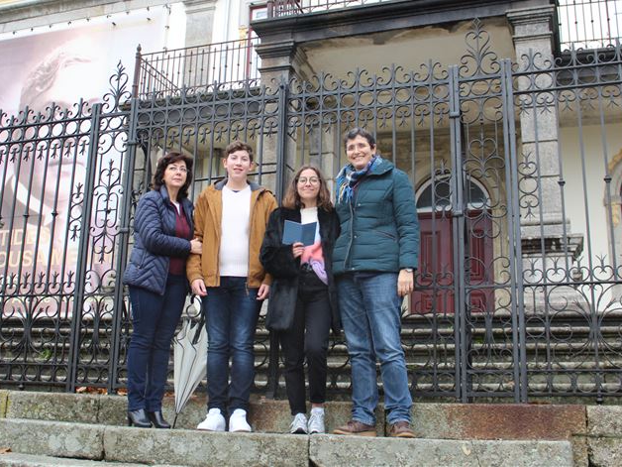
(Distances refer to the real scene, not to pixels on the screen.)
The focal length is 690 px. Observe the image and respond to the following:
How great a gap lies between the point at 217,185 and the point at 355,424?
1863 millimetres

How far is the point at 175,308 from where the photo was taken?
4.67 metres

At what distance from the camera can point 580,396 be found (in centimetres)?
472

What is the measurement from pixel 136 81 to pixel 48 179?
10.6 feet

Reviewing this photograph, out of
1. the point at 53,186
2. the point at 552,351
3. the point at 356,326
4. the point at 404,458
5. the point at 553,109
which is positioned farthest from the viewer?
the point at 53,186

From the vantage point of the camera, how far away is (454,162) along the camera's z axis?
5291mm

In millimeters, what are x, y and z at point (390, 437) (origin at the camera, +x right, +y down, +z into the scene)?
(449, 1152, 3910)

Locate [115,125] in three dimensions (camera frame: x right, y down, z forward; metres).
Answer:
(-1.83, -1.01, 6.37)

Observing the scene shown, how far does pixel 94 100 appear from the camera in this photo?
14.7m

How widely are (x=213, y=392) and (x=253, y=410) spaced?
0.40 metres

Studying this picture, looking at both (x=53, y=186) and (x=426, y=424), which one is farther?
(x=53, y=186)

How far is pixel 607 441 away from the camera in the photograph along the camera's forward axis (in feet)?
13.8

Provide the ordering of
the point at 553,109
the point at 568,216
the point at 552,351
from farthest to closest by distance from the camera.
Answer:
the point at 568,216, the point at 553,109, the point at 552,351

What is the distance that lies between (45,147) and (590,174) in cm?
900

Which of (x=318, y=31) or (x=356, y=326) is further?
(x=318, y=31)

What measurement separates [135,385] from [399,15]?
7.52 meters

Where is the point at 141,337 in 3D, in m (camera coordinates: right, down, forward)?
(-1.11, 0.68, 4.48)

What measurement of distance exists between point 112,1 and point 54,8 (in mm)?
1523

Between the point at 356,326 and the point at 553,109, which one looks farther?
the point at 553,109

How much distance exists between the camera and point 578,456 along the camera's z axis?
4228 millimetres

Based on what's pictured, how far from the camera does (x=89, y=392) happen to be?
5.77 meters

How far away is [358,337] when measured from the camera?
442 cm

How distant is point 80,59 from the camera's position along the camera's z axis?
1510cm
